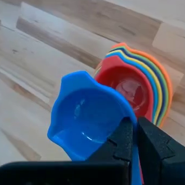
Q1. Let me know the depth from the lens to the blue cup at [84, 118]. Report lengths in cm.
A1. Around 12.7 centimeters.

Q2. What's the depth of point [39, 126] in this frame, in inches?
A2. Maybe 12.5 inches.

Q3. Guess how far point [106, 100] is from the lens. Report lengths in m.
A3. Its depth is about 0.119 meters.

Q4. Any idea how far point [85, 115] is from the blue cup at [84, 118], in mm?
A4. Roughly 2 millimeters in a straight line.

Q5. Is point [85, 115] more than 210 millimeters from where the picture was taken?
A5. nope

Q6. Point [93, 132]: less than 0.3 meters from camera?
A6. yep

